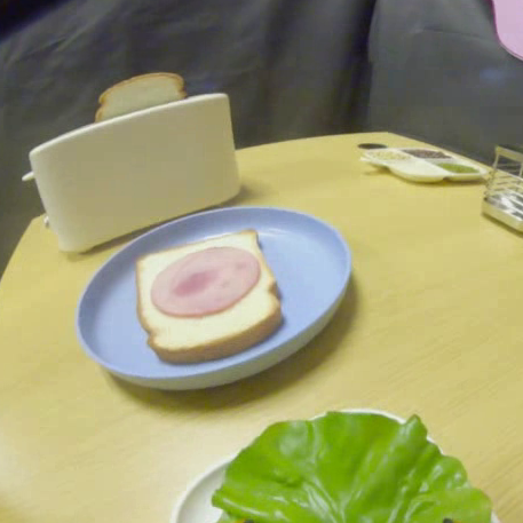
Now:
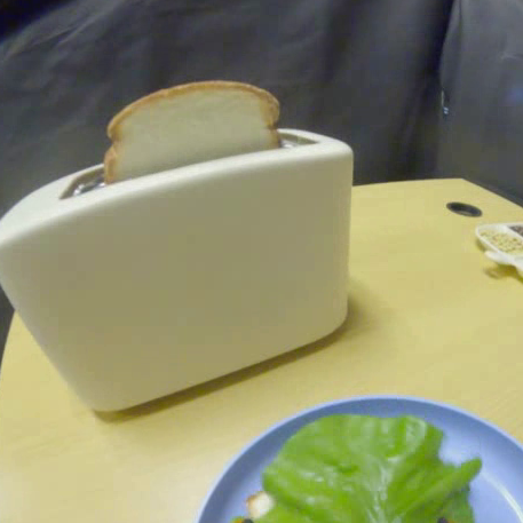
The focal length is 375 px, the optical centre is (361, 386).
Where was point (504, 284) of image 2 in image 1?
[380, 180]
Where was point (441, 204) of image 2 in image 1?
[353, 145]
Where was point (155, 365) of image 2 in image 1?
[112, 222]
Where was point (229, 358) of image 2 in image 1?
[157, 219]
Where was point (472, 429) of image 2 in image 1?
[288, 225]
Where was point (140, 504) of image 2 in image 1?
[82, 298]
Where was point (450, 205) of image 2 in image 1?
[361, 145]
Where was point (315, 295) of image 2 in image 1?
[211, 178]
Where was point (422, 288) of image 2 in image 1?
[308, 187]
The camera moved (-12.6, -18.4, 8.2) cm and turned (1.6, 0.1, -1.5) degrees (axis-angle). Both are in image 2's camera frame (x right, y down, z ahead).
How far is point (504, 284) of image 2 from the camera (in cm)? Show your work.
Same point in image 1: (380, 180)
Lens distortion: too large to triangulate
Depth by eye ≈ 38.0 cm
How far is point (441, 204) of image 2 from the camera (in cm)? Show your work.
Same point in image 1: (353, 145)
Lens distortion: too large to triangulate
Depth by eye ≈ 51.7 cm
